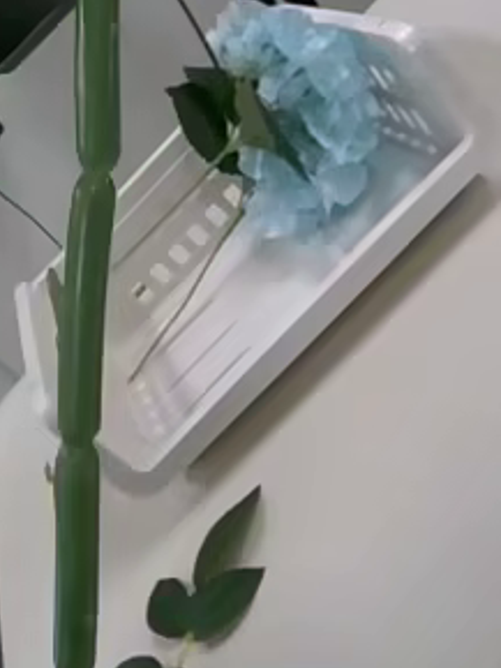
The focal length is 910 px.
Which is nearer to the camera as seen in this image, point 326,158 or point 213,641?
point 213,641

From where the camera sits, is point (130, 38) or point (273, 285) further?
point (130, 38)

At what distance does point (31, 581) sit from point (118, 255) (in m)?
0.29

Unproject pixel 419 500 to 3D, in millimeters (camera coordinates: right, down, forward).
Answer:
(89, 88, 507)

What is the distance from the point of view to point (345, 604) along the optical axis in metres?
0.50

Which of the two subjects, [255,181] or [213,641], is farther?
[255,181]

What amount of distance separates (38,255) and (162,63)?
1.972 feet

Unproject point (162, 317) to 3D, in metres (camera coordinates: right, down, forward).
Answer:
(-0.081, -0.016, 0.836)

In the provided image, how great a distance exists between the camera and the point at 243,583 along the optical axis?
557mm

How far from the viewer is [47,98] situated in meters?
2.22

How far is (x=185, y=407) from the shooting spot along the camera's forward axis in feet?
2.35

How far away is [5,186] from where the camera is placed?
225.7cm

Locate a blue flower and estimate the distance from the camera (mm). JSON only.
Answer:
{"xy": [308, 112], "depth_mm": 641}

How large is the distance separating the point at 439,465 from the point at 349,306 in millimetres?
180

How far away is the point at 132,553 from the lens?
0.66 m

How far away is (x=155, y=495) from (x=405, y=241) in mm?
260

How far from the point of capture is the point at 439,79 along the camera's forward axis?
600mm

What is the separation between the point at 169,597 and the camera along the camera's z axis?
0.59m
